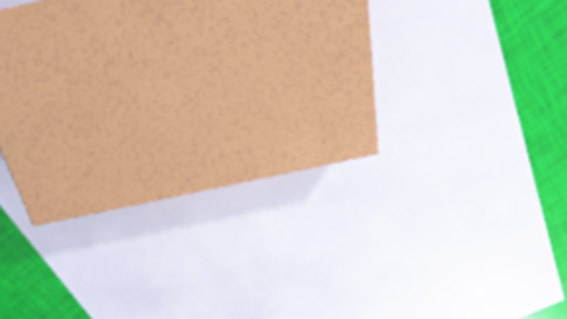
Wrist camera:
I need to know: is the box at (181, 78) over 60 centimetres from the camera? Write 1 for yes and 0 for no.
0
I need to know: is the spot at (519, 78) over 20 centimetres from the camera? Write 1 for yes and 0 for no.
1
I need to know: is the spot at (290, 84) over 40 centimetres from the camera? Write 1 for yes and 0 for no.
0
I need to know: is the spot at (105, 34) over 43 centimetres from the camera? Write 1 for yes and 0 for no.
0
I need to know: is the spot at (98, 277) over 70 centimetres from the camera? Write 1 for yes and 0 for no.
0
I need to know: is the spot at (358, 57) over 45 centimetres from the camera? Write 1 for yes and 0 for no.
0
